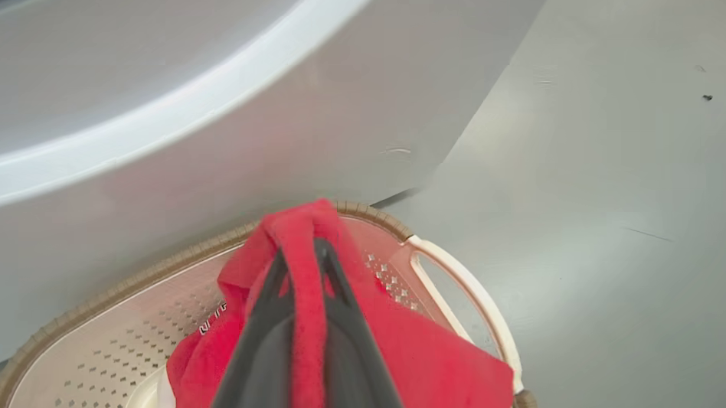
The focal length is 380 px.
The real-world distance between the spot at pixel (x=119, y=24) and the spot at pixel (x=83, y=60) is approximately 2.2 cm.
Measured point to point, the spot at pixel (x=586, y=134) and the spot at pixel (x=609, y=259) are 18.7 cm apart.
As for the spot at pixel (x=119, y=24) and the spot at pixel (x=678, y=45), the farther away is the spot at pixel (x=678, y=45).
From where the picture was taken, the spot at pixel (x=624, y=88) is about 62.6 cm away.
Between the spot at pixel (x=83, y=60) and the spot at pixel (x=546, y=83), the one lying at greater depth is the spot at pixel (x=546, y=83).
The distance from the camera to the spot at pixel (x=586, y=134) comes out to 56.9 cm.
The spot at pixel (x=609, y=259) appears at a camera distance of 48.5 cm.
